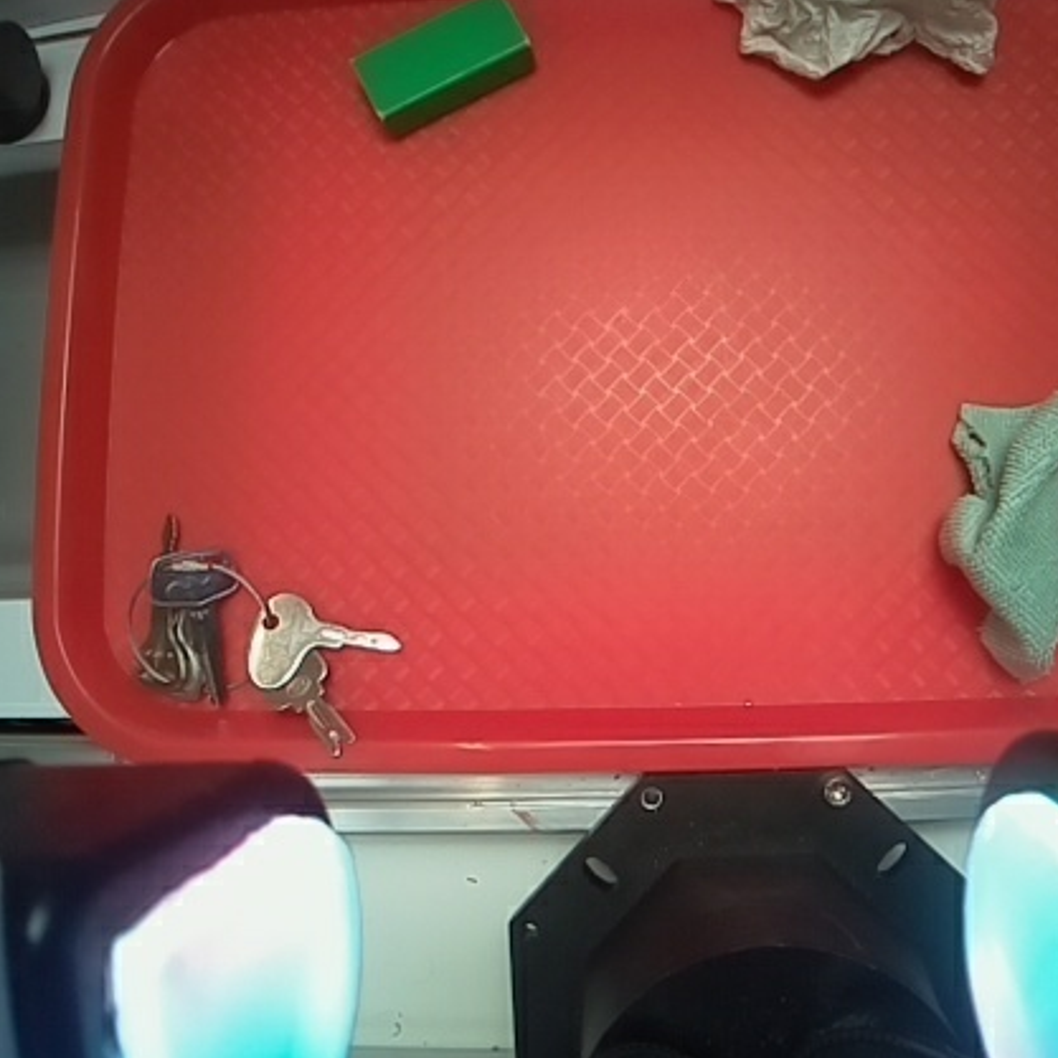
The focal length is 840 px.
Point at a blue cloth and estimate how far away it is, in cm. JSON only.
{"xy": [1021, 526], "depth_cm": 28.8}
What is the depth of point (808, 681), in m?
0.305
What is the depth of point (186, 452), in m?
0.317
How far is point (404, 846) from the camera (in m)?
0.312
